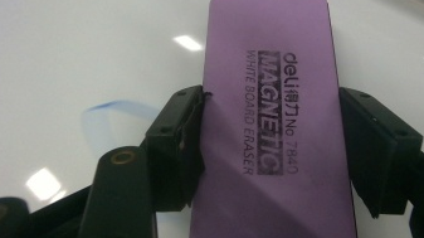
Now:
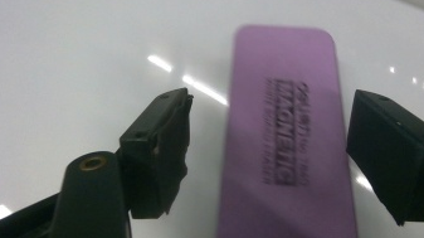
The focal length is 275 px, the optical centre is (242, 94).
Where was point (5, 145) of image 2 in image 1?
out of view
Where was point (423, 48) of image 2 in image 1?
out of view
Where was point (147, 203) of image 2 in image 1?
on the gripper
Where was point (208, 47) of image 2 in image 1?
hidden
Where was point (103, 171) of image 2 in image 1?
on the gripper
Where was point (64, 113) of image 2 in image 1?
out of view
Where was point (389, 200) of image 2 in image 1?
on the gripper
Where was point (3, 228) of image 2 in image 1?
on the gripper
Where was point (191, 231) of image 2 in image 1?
out of view
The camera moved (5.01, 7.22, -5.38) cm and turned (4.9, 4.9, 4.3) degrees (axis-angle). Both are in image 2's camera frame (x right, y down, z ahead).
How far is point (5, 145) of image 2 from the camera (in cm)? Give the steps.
In image 1: out of view, so can't triangulate
Depth by eye ~ 13.7 cm
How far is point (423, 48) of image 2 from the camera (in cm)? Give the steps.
In image 1: out of view, so can't triangulate
Depth by eye ~ 17.2 cm
